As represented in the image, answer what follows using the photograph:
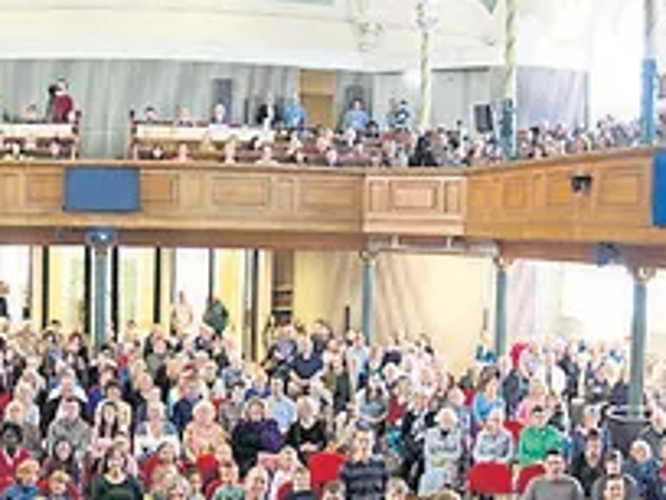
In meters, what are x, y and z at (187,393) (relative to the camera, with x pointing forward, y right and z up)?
(12.04, -1.33, -1.29)

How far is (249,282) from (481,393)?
34.6 ft

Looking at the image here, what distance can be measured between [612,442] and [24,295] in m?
12.2

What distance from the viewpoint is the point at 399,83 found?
25517 millimetres

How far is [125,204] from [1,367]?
4138mm

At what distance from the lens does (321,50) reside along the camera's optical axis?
24.8 meters

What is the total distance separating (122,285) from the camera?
907 inches

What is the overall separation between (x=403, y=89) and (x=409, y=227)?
8.81 m

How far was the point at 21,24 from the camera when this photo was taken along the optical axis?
23.5 m

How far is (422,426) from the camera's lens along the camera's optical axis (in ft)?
40.1

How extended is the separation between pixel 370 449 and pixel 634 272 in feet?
13.6

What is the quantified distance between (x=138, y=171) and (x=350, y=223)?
2816mm

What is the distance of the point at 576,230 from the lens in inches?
506

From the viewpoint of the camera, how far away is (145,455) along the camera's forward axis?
951 centimetres

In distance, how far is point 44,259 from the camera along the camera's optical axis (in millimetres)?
22706

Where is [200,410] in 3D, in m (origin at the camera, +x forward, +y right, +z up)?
(10.15, -1.02, -1.21)

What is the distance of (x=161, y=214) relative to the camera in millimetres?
17259

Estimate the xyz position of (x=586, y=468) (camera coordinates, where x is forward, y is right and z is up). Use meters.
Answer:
(10.81, 1.87, -1.68)
